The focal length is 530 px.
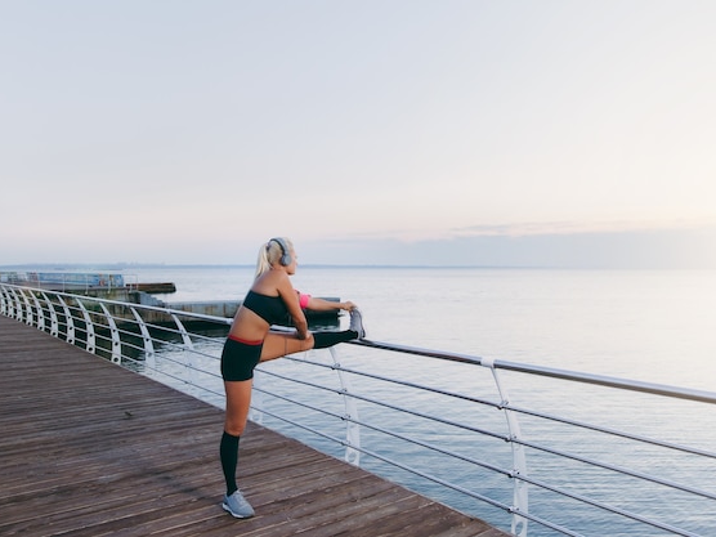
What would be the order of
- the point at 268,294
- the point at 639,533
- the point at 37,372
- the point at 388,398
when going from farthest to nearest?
the point at 388,398, the point at 639,533, the point at 37,372, the point at 268,294

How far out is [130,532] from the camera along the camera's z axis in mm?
3188

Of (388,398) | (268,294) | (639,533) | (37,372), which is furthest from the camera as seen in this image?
(388,398)

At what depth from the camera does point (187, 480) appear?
13.1ft

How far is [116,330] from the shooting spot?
910 cm

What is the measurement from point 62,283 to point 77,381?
112 ft

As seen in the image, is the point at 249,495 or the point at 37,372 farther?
the point at 37,372

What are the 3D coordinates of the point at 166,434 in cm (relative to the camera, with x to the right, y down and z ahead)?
(-190, 165, 523)

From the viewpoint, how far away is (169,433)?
527 cm

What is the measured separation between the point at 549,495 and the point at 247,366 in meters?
11.1

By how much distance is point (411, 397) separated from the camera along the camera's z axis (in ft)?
62.0

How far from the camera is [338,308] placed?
3.53 meters

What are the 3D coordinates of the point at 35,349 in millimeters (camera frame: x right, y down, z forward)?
(-6665, 1682, 10904)

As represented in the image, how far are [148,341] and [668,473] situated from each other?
1307 cm

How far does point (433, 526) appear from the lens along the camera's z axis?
3.22m

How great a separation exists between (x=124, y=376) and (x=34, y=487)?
4447mm

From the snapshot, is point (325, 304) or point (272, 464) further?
point (272, 464)

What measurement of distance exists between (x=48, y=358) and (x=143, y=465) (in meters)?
6.77

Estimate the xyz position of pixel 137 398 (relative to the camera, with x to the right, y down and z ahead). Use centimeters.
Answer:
(-283, 167, 677)

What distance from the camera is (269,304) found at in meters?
3.13

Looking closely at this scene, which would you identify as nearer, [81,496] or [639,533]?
[81,496]

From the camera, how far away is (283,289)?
10.2 feet

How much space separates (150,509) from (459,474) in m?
10.6
